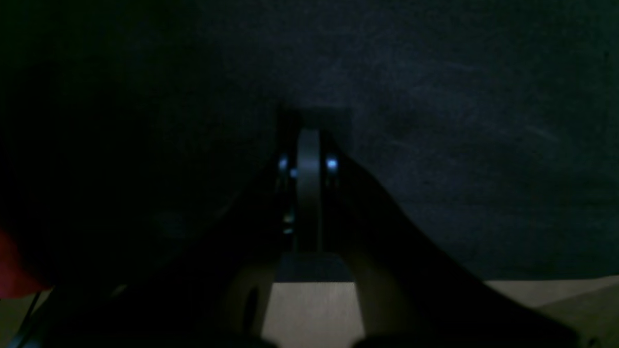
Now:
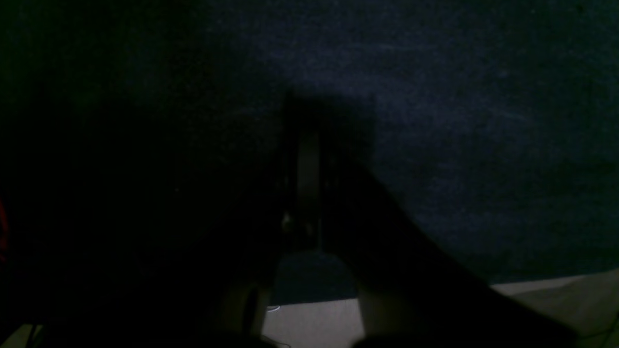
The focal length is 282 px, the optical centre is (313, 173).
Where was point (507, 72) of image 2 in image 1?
[539, 98]
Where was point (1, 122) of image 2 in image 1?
[102, 90]
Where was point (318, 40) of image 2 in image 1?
[394, 54]
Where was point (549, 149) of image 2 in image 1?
[563, 166]
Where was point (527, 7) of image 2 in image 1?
[562, 49]
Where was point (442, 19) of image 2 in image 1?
[494, 50]
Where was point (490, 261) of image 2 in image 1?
[501, 258]
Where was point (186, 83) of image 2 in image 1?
[276, 76]
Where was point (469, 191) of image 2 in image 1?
[494, 195]
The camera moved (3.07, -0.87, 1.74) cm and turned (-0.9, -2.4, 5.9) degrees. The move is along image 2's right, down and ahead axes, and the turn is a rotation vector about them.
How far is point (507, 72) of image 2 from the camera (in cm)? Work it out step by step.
Same point in image 1: (539, 98)
Lens distortion: small
With the camera's turn undone = (539, 98) rotated by (0.9, 2.4, -5.9) degrees = (551, 66)
Shift in x = 551 - 507 = 44 px
Pixels from centre = 551 - 313 = 238 px
Depth = (focal length * move right - pixels from centre * move ahead) / shift = (282 * 3.07 - 238 * 1.74) / 44 = (865.74 - 414.12) / 44 = 451.62 / 44 = 10.3 cm
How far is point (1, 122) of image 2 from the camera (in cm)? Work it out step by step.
Same point in image 1: (102, 90)
Lens distortion: too large to triangulate
Depth by eye: about 10.5 cm
